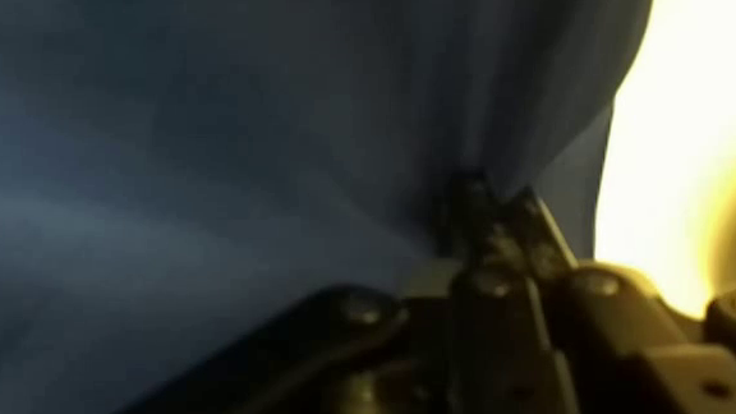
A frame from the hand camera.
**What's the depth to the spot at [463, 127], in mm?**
roughly 203 millimeters

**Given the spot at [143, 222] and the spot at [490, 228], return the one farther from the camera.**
the spot at [143, 222]

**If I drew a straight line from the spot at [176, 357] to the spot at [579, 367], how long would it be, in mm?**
roughly 126 millimeters

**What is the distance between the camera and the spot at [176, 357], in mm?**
roughly 225 millimeters

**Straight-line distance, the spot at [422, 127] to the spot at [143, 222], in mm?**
roughly 68 millimeters

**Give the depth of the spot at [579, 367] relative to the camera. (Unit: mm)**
roughly 122 millimeters

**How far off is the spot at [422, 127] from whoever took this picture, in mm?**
roughly 205 millimeters

